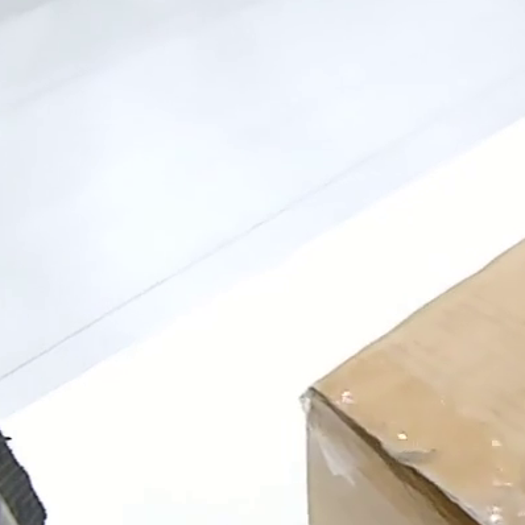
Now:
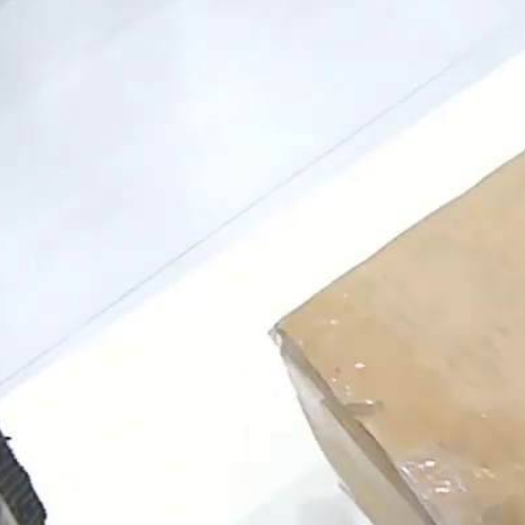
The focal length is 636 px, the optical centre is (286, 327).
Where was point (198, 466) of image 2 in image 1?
out of view
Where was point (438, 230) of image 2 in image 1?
[463, 291]
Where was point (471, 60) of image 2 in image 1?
[380, 158]
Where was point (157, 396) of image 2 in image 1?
[109, 463]
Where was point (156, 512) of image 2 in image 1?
out of view
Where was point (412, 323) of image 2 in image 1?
[451, 380]
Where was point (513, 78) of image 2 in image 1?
[457, 170]
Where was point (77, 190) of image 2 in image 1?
out of view
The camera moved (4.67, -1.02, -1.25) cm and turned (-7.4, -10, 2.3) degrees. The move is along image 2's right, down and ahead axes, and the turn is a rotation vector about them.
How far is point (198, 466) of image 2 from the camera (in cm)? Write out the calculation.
Match in image 1: out of view, so can't triangulate
Estimated depth: about 36.9 cm
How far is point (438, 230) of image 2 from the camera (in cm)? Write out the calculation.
Match in image 1: (463, 291)
Lens distortion: small
Without the rotation = (463, 291) rotated by (7.4, 10, -2.3) degrees = (591, 192)
Parallax in x = 591 - 438 = 153 px
Pixels from centre = 591 - 286 = 305 px
Depth = (focal length * move right - pixels from centre * move ahead) / parallax = (636 * 4.67 - 305 * (-1.25)) / 153 = (2970.12 - (-381.25)) / 153 = 3351.37 / 153 = 21.9 cm
